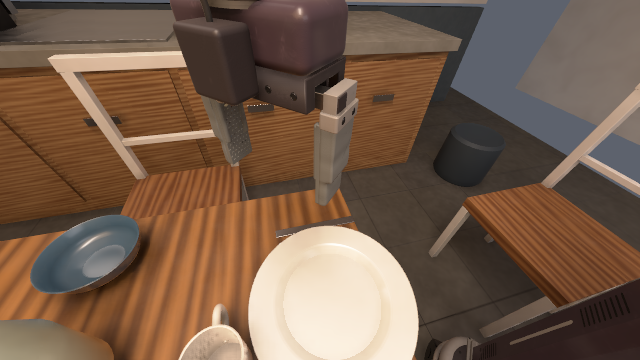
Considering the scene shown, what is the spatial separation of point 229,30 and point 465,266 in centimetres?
154.9

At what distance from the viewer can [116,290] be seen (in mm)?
395

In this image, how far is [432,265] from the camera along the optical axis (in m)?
1.262

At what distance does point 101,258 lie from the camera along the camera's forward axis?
0.428m

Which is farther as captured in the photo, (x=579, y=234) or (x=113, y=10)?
(x=113, y=10)

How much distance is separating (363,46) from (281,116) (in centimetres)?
57.7

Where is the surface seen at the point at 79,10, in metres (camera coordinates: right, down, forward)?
(-1.525, -1.074, 1.424)

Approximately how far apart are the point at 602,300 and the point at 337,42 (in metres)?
0.679

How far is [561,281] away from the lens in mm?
732

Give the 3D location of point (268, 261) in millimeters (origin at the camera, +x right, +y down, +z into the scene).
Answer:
(-97, 153, 421)

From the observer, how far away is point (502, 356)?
619 millimetres

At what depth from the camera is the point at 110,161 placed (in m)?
1.248

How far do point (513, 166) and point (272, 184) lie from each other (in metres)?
2.048

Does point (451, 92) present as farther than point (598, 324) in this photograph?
Yes

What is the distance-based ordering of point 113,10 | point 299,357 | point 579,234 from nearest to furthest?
point 299,357 → point 579,234 → point 113,10

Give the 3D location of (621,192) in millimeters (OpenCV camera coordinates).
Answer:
(2352, 97, 1752)

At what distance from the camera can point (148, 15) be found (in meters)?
1.388

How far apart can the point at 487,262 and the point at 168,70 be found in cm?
194.6

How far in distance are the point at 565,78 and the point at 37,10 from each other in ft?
16.286

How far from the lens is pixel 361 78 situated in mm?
1297

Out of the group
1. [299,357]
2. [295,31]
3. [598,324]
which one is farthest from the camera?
[598,324]

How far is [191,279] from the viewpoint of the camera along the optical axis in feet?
1.355

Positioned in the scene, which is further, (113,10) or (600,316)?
(113,10)
